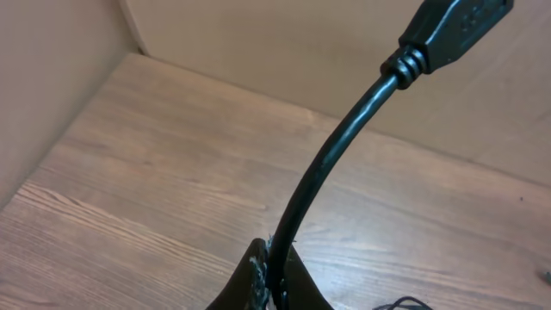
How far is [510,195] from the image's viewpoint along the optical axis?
0.602 m

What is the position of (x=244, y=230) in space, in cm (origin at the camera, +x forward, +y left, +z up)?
(54.0, 6.1, -14.4)

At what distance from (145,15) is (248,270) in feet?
2.229

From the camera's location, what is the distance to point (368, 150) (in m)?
0.630

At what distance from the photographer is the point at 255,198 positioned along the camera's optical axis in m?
0.568

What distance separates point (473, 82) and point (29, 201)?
2.758 feet

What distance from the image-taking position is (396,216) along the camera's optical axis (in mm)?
568

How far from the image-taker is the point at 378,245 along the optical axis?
0.542 m

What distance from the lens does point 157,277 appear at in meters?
0.496

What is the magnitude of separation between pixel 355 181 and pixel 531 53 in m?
0.344

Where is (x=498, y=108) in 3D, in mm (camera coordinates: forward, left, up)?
(488, -393, 84)

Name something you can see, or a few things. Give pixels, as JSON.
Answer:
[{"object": "cable", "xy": [331, 164]}]

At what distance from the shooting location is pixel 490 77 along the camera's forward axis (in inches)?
17.51

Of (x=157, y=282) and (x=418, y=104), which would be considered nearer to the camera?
(x=157, y=282)

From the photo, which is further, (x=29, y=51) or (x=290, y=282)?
(x=29, y=51)

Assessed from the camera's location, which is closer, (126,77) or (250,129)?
(250,129)

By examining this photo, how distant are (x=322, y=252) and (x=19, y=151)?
619 mm

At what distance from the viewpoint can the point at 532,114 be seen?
0.475m
